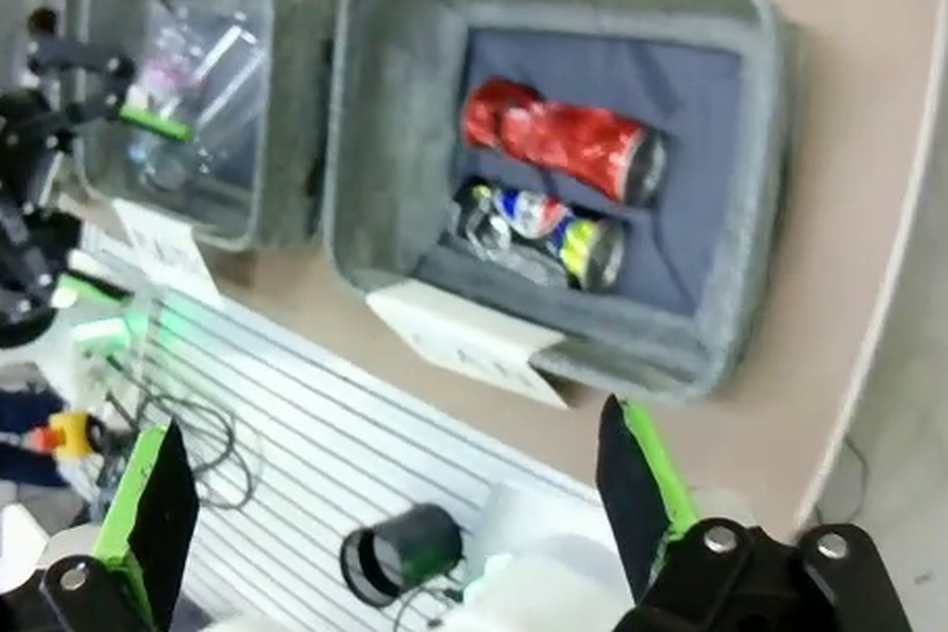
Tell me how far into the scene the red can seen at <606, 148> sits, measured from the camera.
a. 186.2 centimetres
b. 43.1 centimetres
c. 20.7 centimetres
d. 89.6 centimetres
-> b
